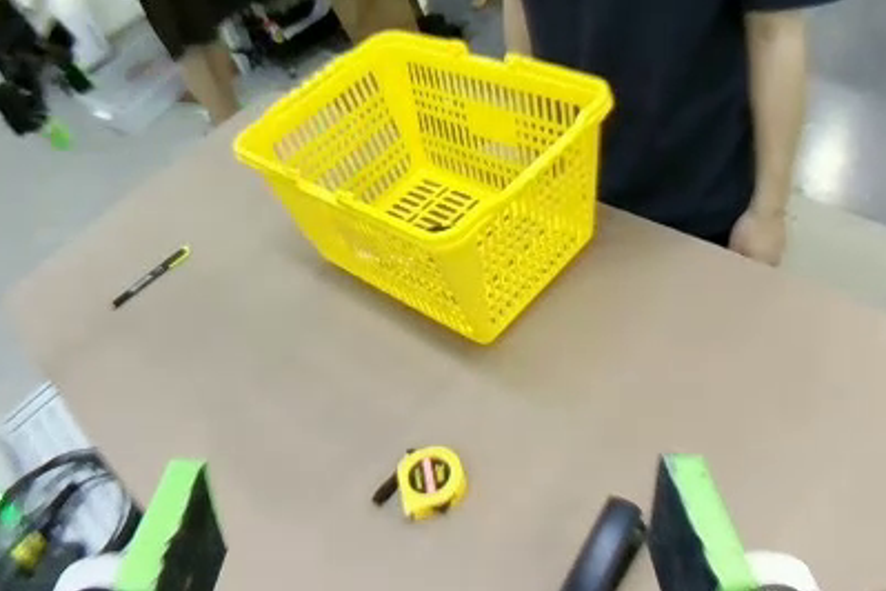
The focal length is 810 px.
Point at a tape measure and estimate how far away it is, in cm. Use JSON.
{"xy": [425, 483], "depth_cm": 68.4}
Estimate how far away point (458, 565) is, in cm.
63.6
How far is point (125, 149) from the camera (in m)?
3.302
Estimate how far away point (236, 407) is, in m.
0.836
